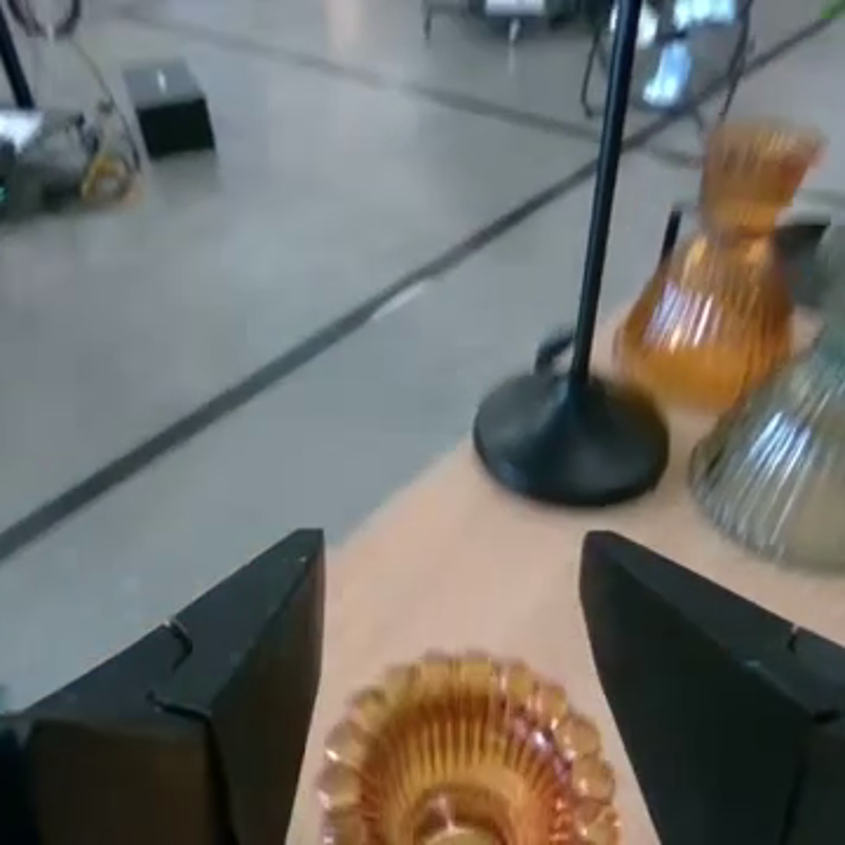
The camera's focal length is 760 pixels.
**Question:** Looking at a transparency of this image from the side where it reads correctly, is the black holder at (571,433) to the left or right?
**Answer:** right

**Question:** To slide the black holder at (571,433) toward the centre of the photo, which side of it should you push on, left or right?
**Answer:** right

